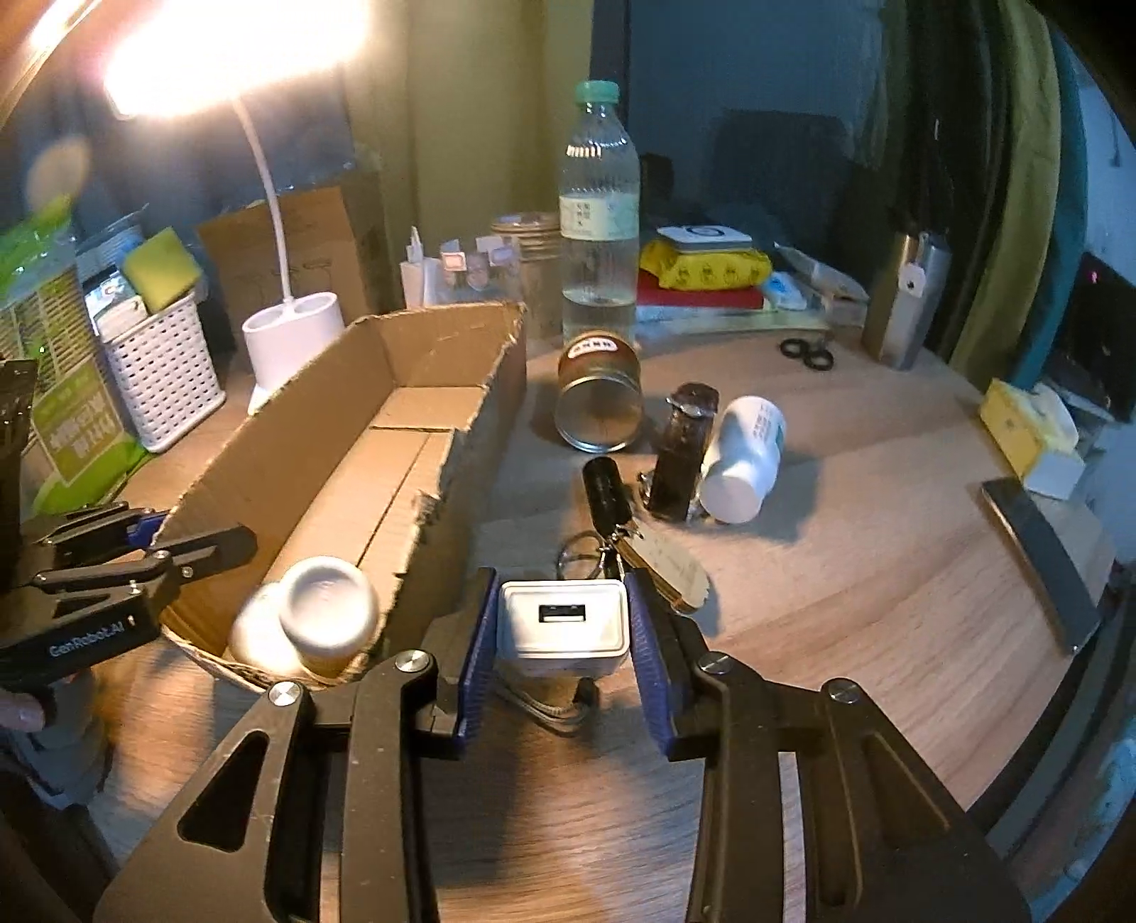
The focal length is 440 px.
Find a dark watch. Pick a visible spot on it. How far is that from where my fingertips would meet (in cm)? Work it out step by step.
Where the fingertips would meet: pixel (564, 584), depth ≈ 12.9 cm
Dark watch: pixel (685, 454), depth ≈ 20.4 cm
Ahead = object depth - fingertip depth = 20.4 - 12.9 = 7.5 cm
Right of the fingertips ≈ 5.8 cm
Down from the fingertips ≈ -4.1 cm
Distance = √(ahead² + right² + down²) = √(7.5² + 5.8² + (-4.1)²) = 10.3 cm
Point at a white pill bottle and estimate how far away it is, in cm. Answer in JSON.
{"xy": [742, 461], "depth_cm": 20.8}
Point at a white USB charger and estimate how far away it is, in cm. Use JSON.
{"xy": [564, 618], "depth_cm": 10.7}
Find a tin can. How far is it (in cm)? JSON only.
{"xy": [600, 397], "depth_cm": 25.2}
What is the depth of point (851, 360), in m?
0.380
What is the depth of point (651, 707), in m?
0.078
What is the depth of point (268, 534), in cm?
19.8
